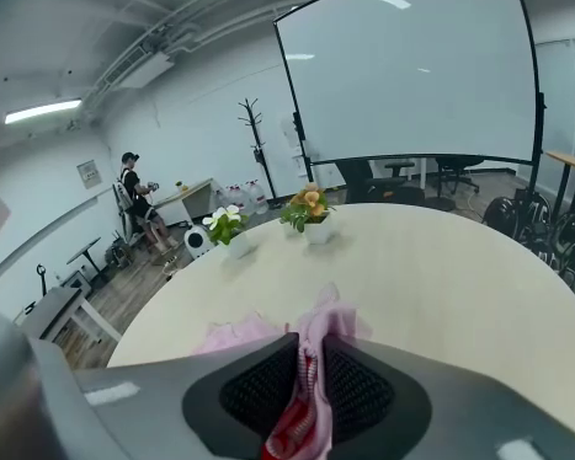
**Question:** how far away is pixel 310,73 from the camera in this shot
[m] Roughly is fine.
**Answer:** around 0.82 meters

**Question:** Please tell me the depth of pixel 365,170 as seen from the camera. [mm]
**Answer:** around 1378 millimeters

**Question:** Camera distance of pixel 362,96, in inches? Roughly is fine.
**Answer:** around 29 inches

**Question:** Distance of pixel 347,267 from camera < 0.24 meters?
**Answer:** no

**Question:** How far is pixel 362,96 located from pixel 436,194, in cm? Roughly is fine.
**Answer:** around 202 centimeters

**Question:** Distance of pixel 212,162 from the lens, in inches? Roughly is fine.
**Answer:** around 124 inches

